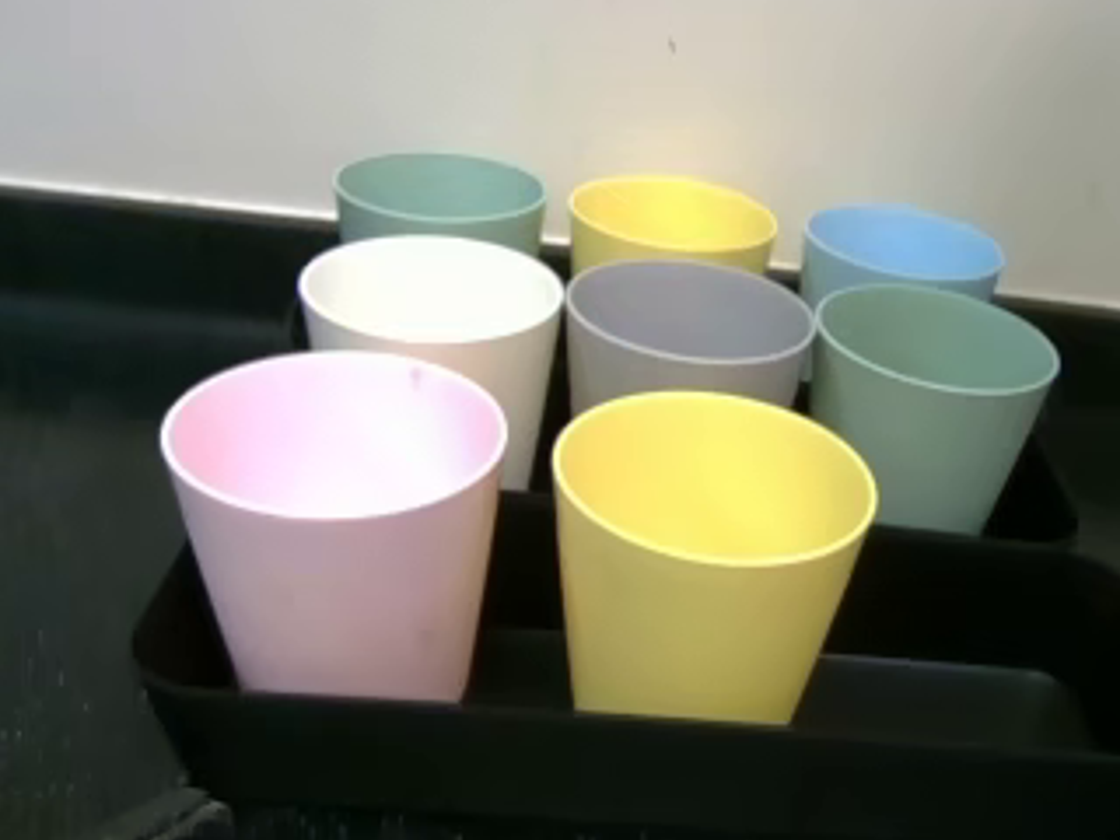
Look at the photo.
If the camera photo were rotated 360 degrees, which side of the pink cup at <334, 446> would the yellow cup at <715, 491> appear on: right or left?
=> right
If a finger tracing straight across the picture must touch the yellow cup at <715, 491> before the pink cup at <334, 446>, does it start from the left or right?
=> right
